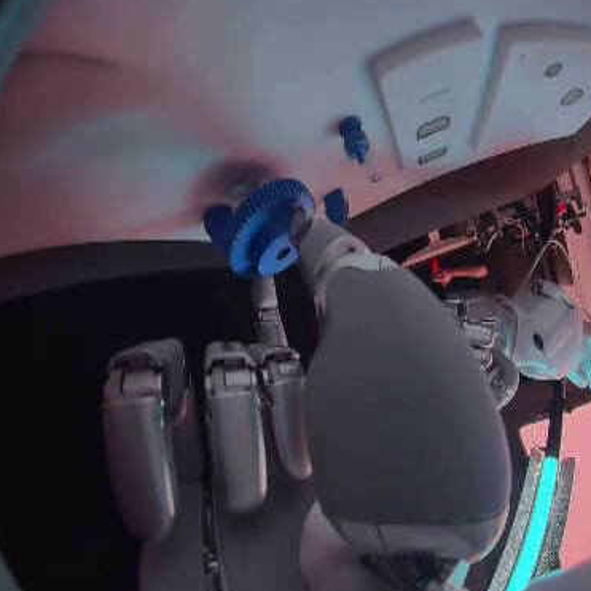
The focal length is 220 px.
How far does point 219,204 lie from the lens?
142mm

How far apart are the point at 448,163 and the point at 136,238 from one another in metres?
0.257

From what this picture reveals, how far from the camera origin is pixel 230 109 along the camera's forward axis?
0.079 metres

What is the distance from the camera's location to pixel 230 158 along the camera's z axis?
4.24 inches

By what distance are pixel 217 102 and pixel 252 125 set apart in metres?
0.021

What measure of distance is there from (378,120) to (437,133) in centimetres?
4.3

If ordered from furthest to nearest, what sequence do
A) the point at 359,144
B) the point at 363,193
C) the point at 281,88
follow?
the point at 363,193
the point at 359,144
the point at 281,88

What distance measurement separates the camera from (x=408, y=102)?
8.4cm

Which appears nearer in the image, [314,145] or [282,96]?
[282,96]

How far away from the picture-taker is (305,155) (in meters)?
0.125

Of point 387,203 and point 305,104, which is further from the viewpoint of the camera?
point 387,203

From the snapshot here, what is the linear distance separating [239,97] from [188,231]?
105mm

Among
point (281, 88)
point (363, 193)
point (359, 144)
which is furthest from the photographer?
point (363, 193)

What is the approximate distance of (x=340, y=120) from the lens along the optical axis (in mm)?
103

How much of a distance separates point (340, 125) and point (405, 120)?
37 millimetres

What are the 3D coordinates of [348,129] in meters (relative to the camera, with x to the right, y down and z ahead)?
(0.027, -0.074, 0.104)

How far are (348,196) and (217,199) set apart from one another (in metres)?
0.120

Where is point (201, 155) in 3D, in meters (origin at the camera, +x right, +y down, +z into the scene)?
(-0.049, -0.057, 0.097)

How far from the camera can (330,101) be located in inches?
3.50

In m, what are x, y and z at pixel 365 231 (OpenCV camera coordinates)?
(0.113, -0.085, 0.335)

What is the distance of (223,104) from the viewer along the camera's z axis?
0.249ft

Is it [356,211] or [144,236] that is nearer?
[144,236]

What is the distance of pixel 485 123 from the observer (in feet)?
0.315
